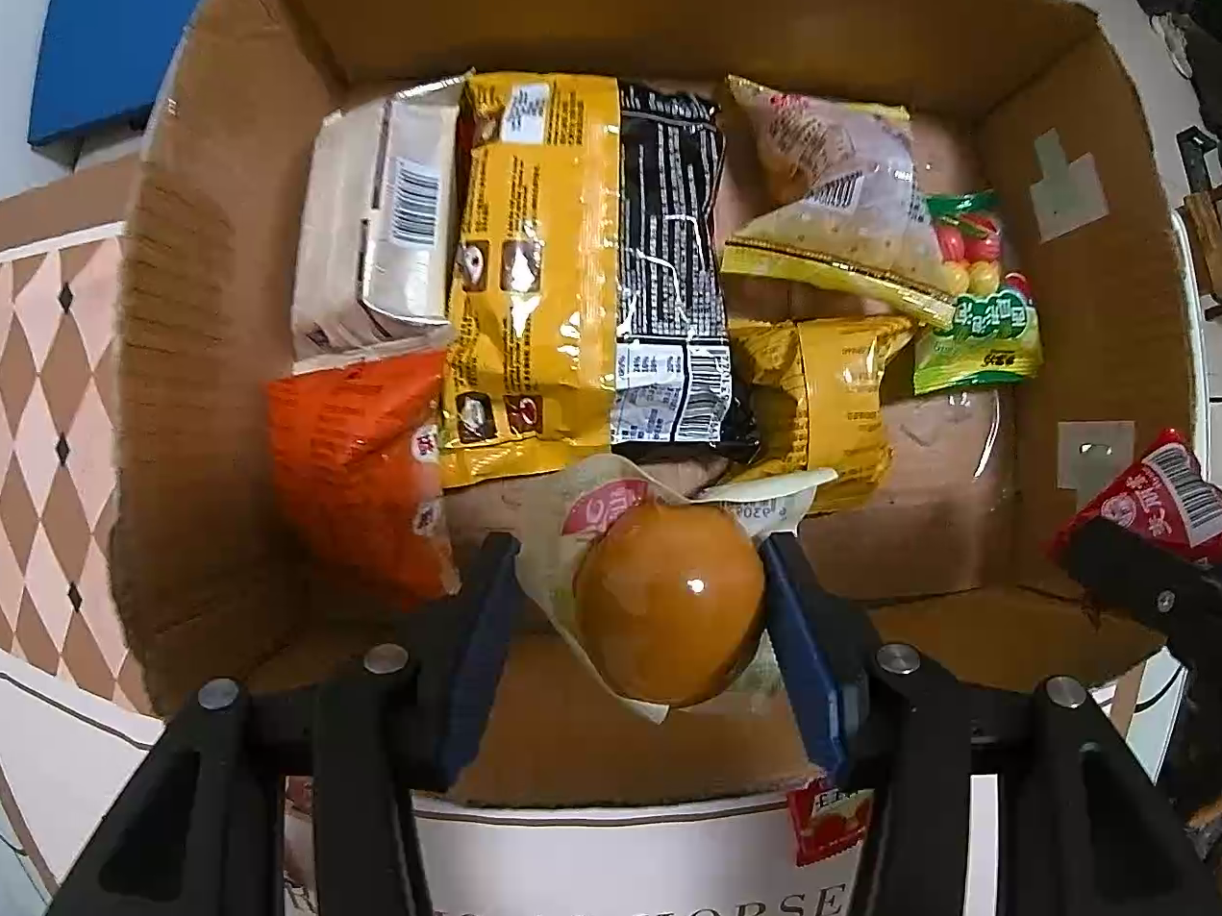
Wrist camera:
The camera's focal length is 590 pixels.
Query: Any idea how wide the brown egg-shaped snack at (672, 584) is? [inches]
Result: 1.3 in
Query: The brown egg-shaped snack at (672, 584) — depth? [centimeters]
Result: 9.2 cm
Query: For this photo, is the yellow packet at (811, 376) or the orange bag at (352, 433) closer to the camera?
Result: the orange bag
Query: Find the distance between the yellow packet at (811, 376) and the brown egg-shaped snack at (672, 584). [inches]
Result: 4.6 in
